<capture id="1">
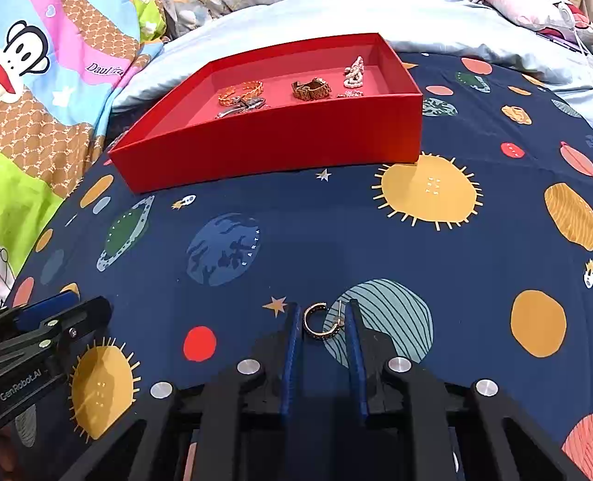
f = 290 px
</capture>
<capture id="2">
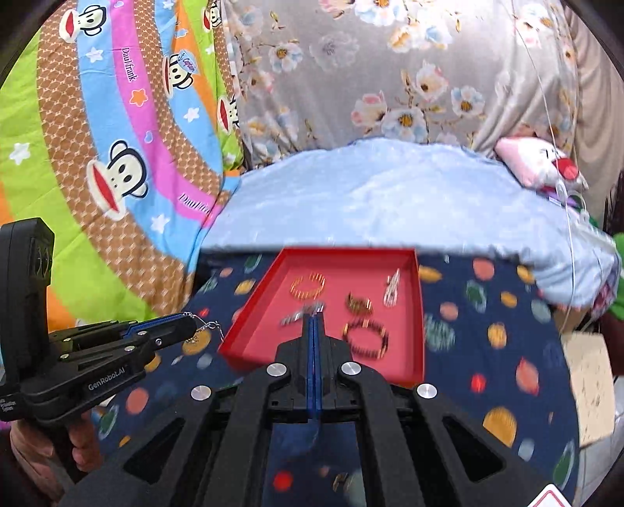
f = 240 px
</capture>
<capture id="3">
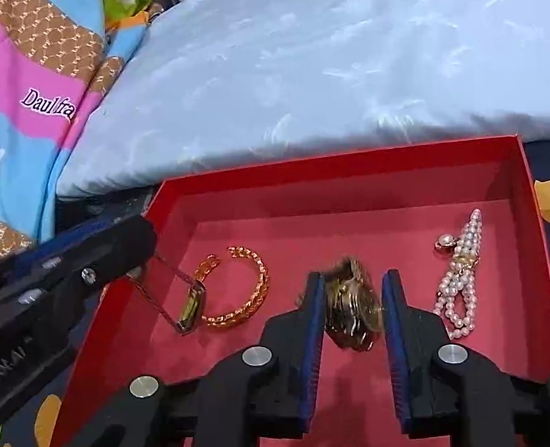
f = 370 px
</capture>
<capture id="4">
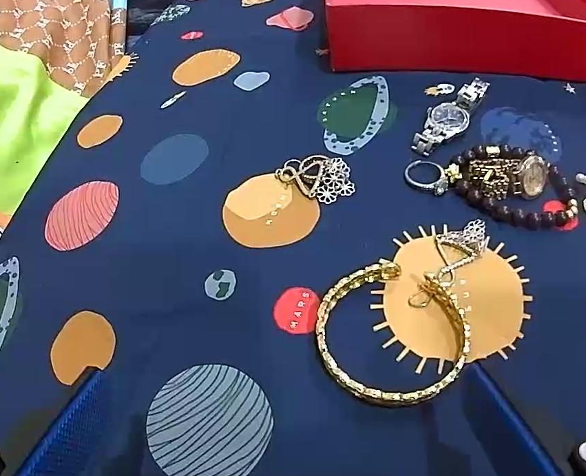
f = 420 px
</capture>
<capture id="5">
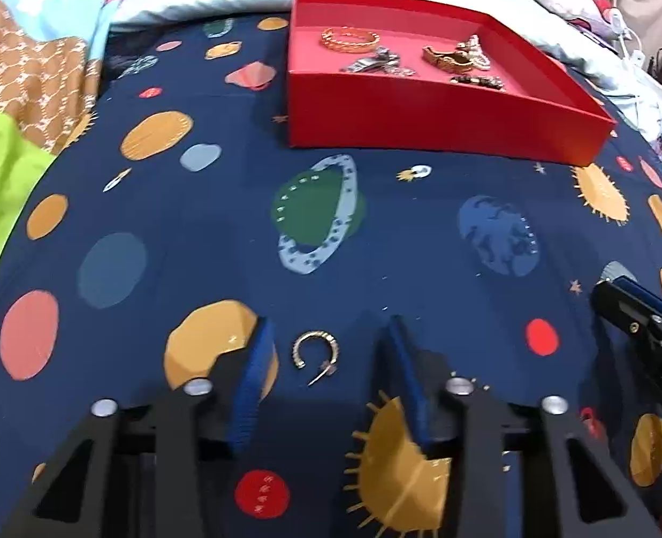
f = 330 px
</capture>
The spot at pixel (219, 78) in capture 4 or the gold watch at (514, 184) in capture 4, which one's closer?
The gold watch at (514, 184) in capture 4
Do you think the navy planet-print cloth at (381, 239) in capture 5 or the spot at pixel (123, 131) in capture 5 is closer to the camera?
The navy planet-print cloth at (381, 239) in capture 5
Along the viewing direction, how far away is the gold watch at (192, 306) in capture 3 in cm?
24.4 centimetres
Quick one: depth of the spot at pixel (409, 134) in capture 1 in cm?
16.2 centimetres
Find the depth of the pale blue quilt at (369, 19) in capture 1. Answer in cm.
45.6 centimetres
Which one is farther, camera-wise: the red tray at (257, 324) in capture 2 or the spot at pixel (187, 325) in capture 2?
The red tray at (257, 324) in capture 2
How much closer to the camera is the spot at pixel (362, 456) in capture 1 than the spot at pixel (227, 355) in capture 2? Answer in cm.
18.8 centimetres
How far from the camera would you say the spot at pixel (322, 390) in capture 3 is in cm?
17.5 centimetres
